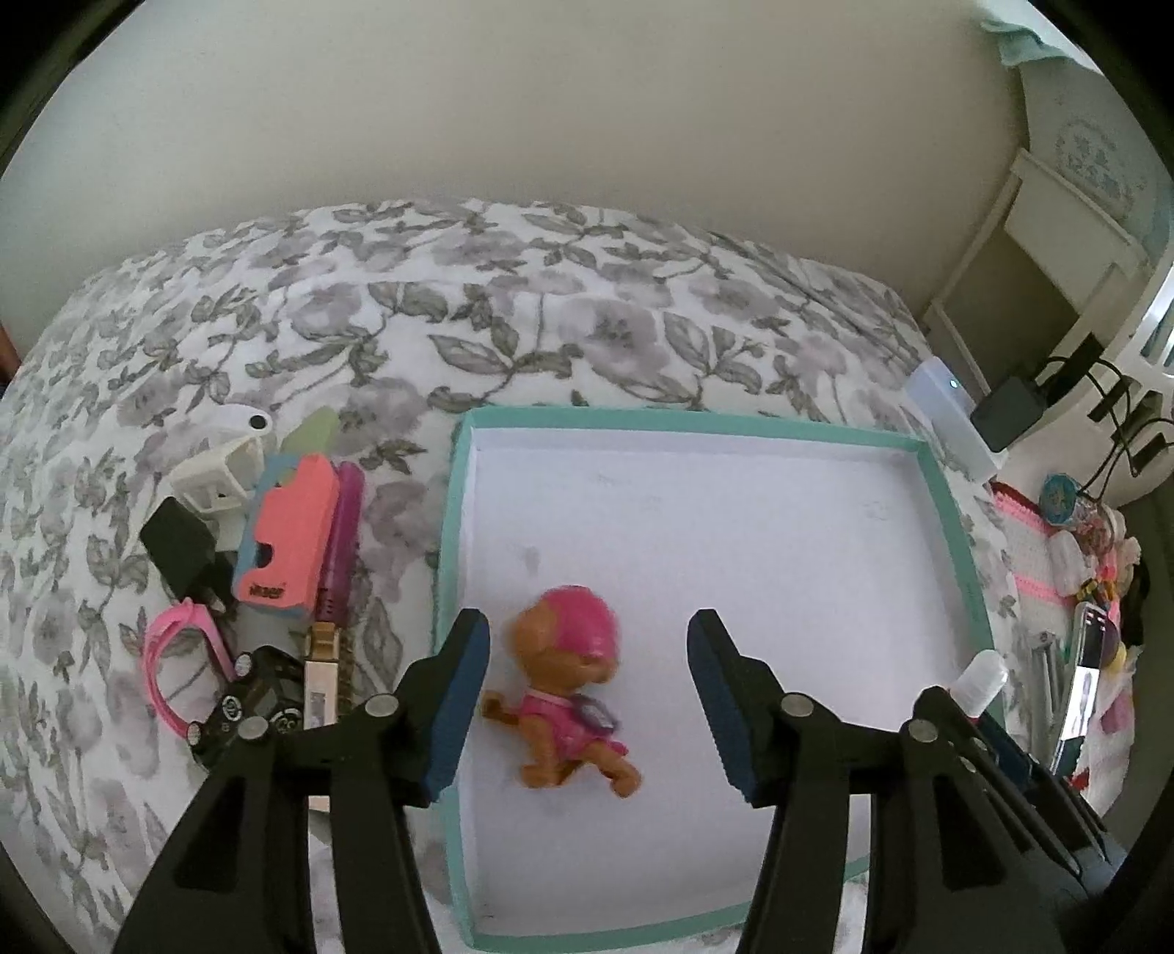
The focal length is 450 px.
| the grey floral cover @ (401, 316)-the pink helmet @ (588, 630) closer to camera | pink helmet |
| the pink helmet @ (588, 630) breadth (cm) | 2.1 |
